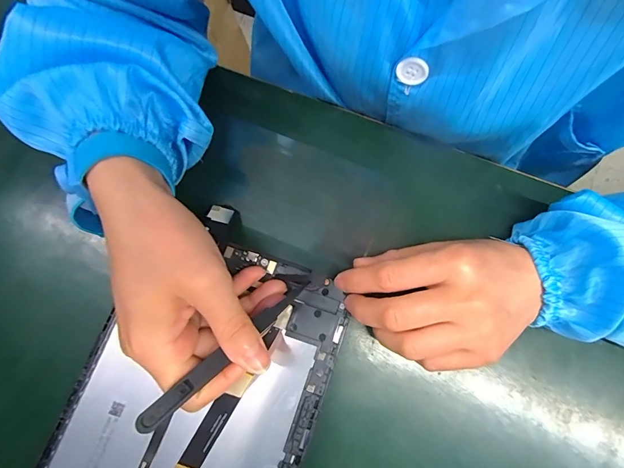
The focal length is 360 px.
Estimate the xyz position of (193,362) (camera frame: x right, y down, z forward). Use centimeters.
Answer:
(-6.0, 6.7, 19.6)

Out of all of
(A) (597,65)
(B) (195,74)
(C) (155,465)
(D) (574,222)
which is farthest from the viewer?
(B) (195,74)

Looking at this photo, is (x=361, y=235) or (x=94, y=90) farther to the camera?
(x=361, y=235)

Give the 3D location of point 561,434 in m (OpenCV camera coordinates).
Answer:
(0.175, 0.141, 0.236)

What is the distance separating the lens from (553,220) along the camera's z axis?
0.23 metres

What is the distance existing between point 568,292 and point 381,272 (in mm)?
119

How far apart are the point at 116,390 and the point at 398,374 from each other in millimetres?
186

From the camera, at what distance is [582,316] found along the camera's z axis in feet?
0.69

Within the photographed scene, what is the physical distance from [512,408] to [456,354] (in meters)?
0.09

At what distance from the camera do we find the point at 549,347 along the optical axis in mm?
250

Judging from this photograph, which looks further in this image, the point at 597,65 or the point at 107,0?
the point at 107,0

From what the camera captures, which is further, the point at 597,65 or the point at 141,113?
the point at 141,113

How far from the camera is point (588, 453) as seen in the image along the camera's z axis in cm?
23.0

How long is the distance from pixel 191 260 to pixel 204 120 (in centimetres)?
11.1

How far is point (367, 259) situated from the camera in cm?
23.6

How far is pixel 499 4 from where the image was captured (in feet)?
0.53

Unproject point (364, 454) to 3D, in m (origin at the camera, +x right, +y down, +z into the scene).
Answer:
(0.037, 0.151, 0.245)

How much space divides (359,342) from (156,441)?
0.14 m

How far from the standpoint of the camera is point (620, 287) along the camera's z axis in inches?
7.38

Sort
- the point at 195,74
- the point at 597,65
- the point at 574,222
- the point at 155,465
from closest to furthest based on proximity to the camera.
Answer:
the point at 597,65
the point at 574,222
the point at 155,465
the point at 195,74

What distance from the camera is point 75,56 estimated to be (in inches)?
8.42

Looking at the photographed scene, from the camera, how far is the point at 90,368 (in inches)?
9.87

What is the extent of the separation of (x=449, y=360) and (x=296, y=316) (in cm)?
10.1
